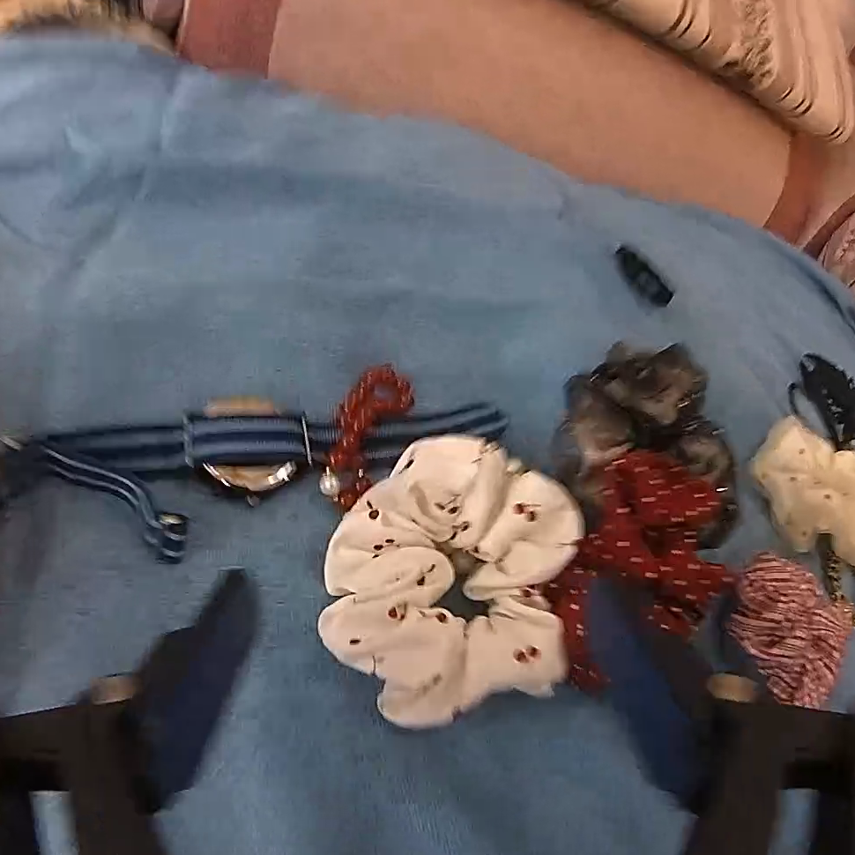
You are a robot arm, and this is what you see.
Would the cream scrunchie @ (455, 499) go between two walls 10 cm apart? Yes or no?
yes

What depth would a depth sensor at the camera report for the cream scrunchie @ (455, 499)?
16.7 cm

